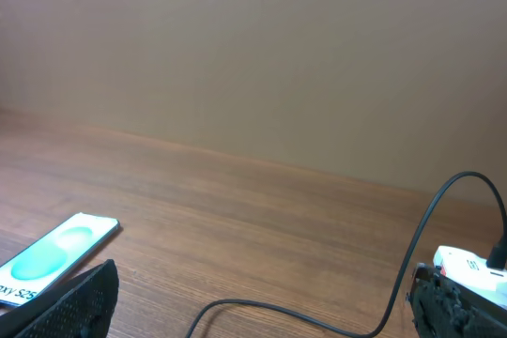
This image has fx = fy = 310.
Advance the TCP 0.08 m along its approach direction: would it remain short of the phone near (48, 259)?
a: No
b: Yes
b
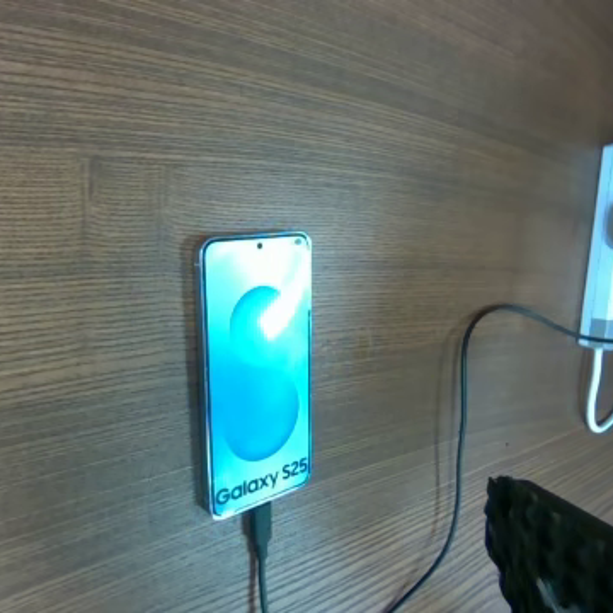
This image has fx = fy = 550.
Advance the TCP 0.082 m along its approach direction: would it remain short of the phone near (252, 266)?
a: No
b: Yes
b
